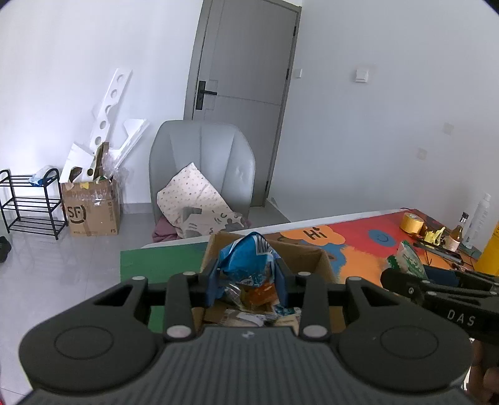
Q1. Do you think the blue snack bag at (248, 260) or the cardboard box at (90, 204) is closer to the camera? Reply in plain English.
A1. For the blue snack bag at (248, 260) versus the cardboard box at (90, 204), closer to the camera is the blue snack bag.

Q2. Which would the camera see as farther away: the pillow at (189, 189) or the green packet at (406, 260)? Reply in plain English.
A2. Of the pillow at (189, 189) and the green packet at (406, 260), the more remote from the camera is the pillow.

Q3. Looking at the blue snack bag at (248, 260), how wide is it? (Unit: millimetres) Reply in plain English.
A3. The real width of the blue snack bag at (248, 260) is roughly 34 mm.

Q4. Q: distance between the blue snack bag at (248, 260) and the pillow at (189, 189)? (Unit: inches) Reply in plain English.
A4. The blue snack bag at (248, 260) and the pillow at (189, 189) are 33.8 in apart.

